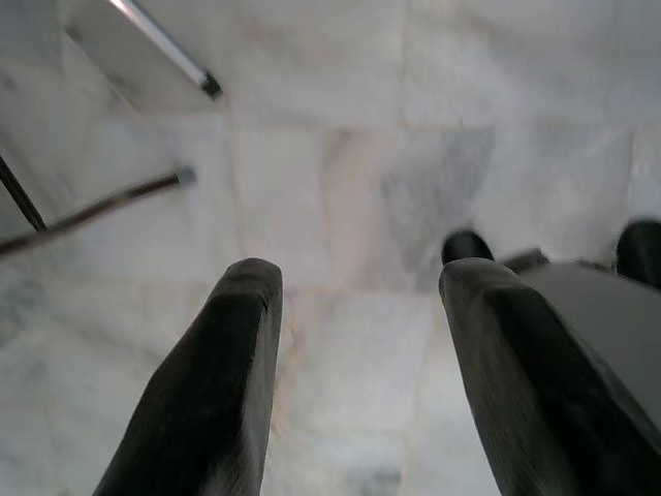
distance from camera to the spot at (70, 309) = 0.812 m
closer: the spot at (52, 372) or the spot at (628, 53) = the spot at (628, 53)
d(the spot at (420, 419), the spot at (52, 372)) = 0.720 m
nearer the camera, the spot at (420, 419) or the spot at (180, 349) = the spot at (180, 349)
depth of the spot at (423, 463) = 0.662 m
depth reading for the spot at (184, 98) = 0.666 m
